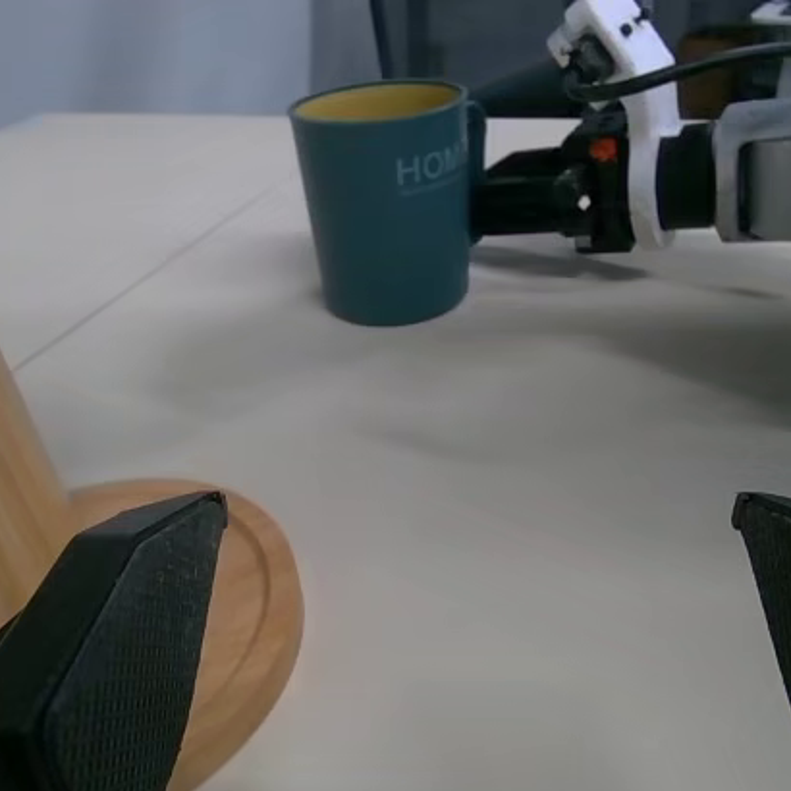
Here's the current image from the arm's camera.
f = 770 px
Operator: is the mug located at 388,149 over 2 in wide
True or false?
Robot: True
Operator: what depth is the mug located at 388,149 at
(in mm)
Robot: 312 mm
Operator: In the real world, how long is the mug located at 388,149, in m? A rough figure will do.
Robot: 0.12 m
